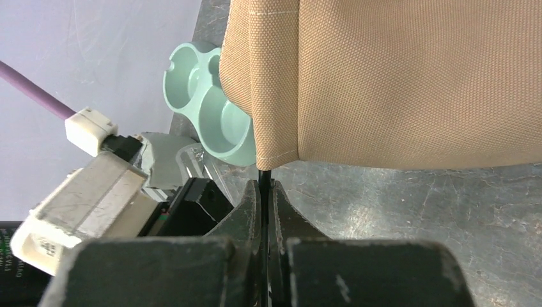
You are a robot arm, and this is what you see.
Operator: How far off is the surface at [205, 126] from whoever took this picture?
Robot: 501 mm
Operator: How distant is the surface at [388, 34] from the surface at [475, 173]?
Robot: 260 mm
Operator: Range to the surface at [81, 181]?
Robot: 118 mm
